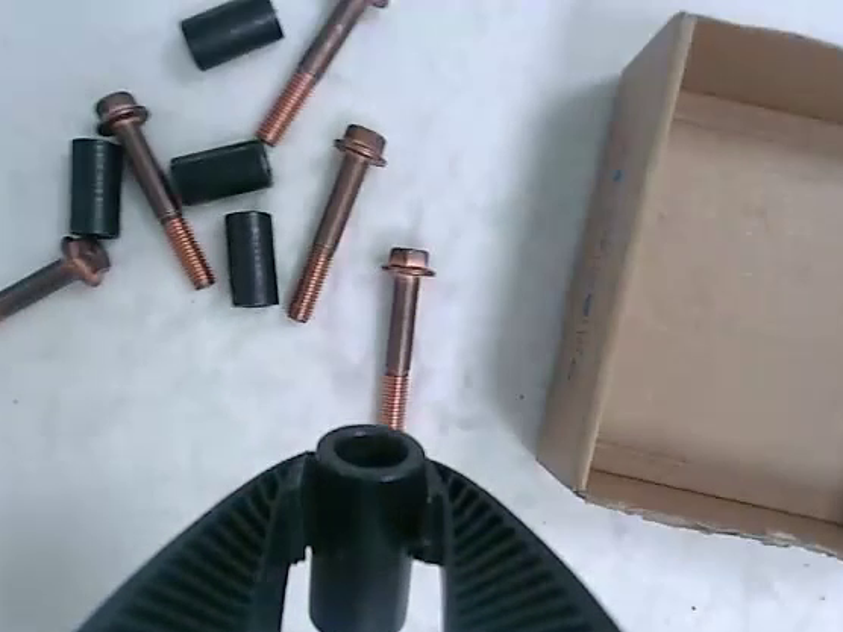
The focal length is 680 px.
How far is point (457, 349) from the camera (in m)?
0.262
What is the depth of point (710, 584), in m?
0.267
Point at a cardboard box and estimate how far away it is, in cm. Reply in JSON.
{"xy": [617, 258], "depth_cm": 21.6}
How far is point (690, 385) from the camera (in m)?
0.260
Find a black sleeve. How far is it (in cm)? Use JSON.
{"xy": [357, 564], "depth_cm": 12.4}
